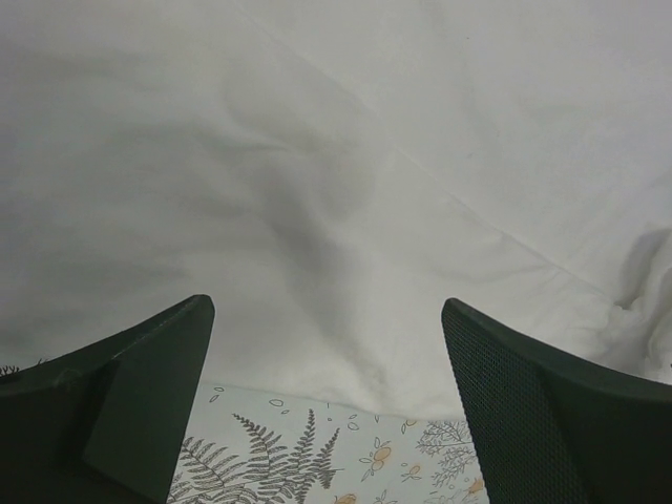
point <363, 396> vs point <662, 294> nearer: Point <363, 396>
point <363, 396> to point <662, 294> dist: 30.2 cm
estimated depth of point <133, 142>: 14.3 cm
sensor-to-point <35, 133> distance: 13.0 cm
sensor-to-point <105, 206> distance: 14.7 cm
estimated 3D distance, point <105, 206> to point <35, 133>: 3.0 cm
